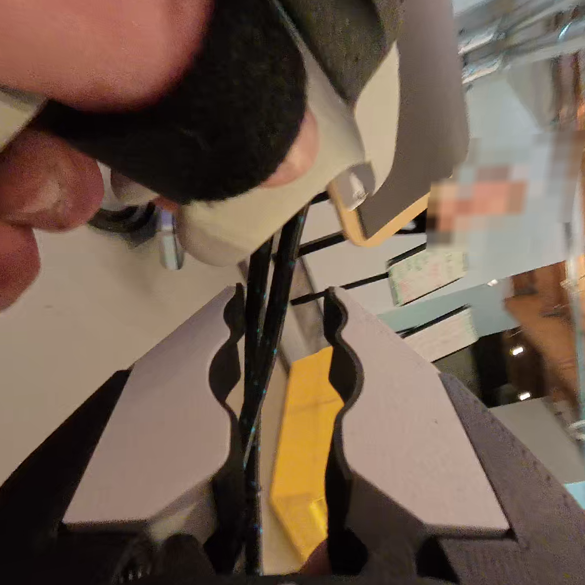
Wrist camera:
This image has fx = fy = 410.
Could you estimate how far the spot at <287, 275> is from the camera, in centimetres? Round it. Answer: 13cm.
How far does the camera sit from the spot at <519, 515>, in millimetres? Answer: About 62mm.
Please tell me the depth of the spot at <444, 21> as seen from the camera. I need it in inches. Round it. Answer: About 23in.
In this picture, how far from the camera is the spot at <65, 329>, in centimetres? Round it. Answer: The spot at <65, 329> sits about 23cm away.
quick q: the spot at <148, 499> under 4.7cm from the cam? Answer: no
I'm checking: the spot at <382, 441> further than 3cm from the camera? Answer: yes
